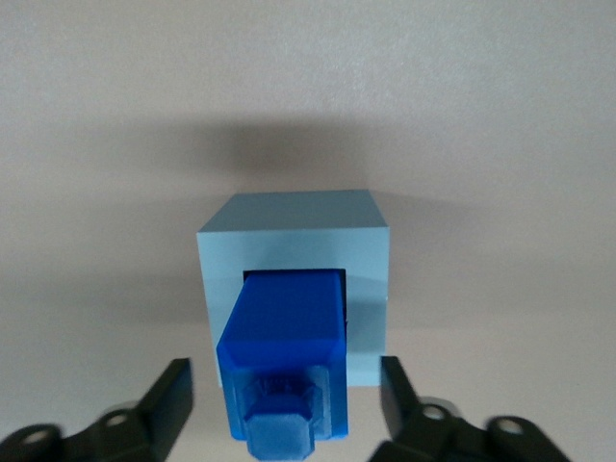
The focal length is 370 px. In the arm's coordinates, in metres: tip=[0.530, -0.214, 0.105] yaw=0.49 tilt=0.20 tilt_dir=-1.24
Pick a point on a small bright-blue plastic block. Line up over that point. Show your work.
Small bright-blue plastic block: pixel (281, 350)
Where the gripper would land: (288, 358)
Offset right in the picture ≈ 0.001 m
Offset up in the picture ≈ 0.020 m
Picture right, in the arm's axes = (cos(yaw), sin(yaw)) = (cos(0.49), sin(0.49)) = (0.882, 0.471)
Picture up, in the arm's axes = (-sin(yaw), cos(yaw)) = (-0.471, 0.882)
Move = offset right × picture right + offset up × picture up = 0.001 × (0.882, 0.471) + 0.020 × (-0.471, 0.882) = (-0.009, 0.018) m
Goal = tip + move = (0.530, -0.214) + (-0.009, 0.018) = (0.521, -0.196) m
Length of the move = √((-0.009)² + 0.018²) = 0.02012 m
Already lined up (within 0.02 m)? 0.02012 ≥ 0.02, so no
